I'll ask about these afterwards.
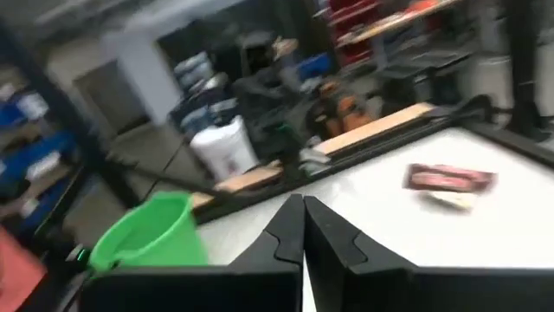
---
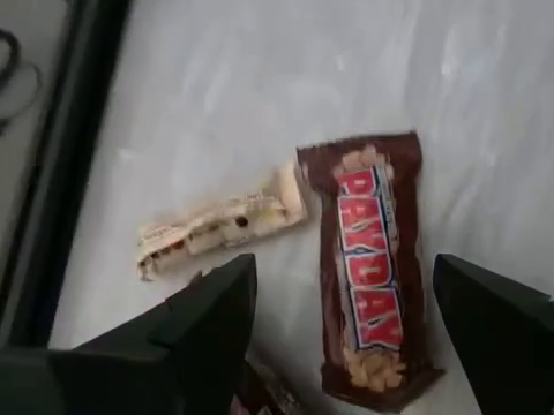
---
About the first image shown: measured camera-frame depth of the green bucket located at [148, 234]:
52 centimeters
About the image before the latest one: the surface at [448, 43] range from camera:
374 centimeters
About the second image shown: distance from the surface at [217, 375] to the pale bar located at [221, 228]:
7 centimeters
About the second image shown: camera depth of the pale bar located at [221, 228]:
14 centimeters
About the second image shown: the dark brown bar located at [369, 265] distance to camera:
11 centimeters
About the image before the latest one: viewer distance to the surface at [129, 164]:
59 centimeters
